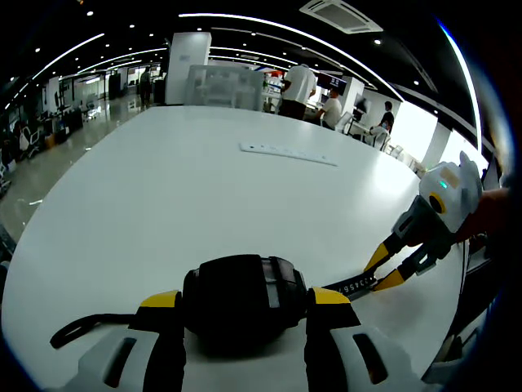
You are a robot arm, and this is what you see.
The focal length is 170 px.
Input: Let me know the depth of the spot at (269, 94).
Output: 270.0cm
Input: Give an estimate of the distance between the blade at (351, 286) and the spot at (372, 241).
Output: 12.8cm
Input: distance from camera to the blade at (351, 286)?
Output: 16.7cm
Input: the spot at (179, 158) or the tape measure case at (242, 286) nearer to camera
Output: the tape measure case at (242, 286)
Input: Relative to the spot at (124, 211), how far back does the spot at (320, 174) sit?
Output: 19.5cm
